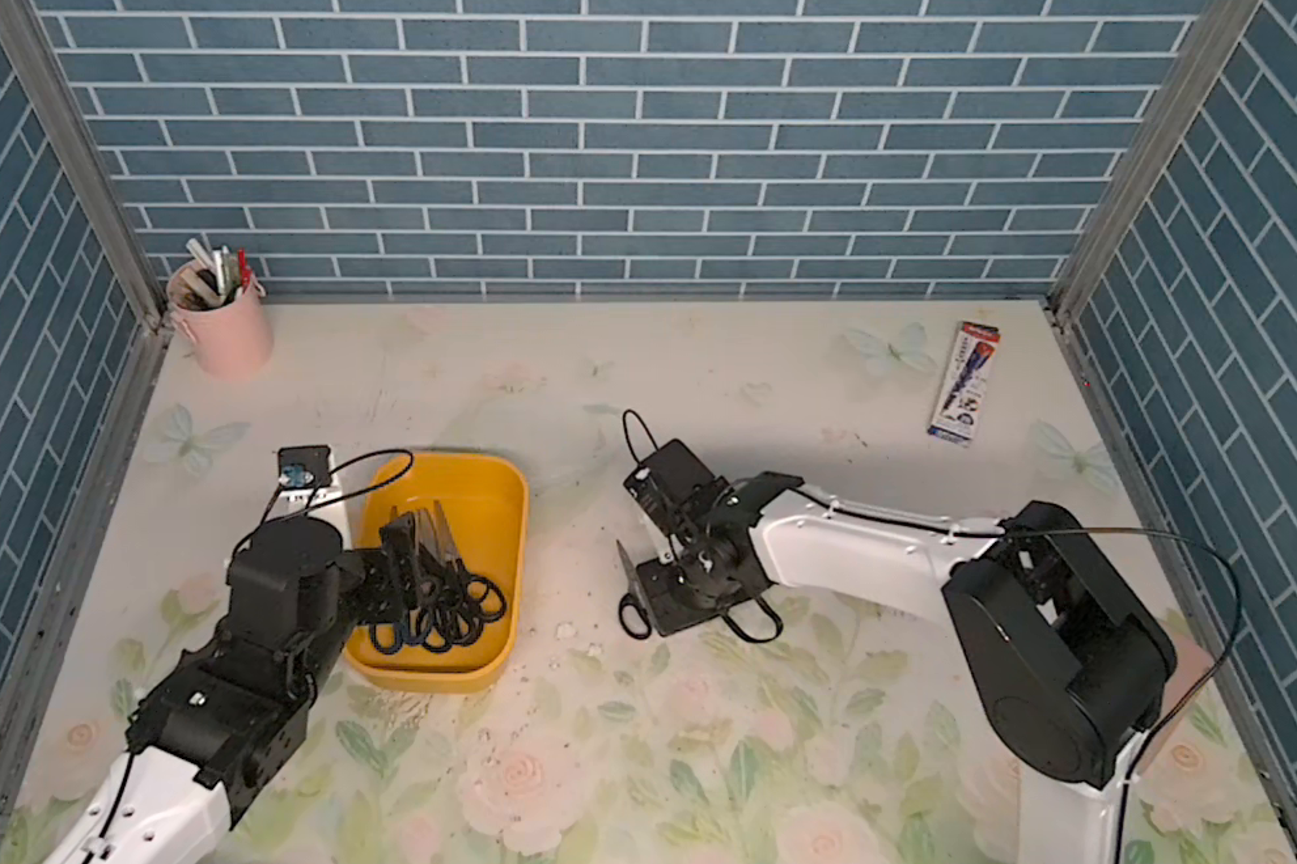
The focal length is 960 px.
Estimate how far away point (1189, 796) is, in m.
0.86
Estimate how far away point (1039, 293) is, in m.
1.28
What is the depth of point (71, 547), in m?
1.06
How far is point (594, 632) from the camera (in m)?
0.95
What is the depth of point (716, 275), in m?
1.25
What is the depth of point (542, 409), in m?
1.13
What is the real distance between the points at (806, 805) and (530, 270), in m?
0.71
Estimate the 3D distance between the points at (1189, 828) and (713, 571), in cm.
50.4
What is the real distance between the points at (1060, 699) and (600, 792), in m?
0.46
